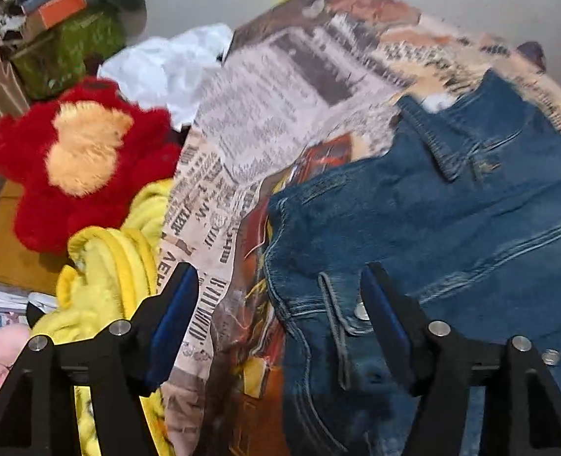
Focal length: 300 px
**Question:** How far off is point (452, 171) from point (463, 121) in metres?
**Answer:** Estimated: 0.077 metres.

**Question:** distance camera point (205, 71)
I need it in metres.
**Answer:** I'd say 0.431 metres.

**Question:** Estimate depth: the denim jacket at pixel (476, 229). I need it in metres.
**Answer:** The denim jacket at pixel (476, 229) sits about 0.225 metres away.

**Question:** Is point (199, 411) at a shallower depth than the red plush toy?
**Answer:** Yes

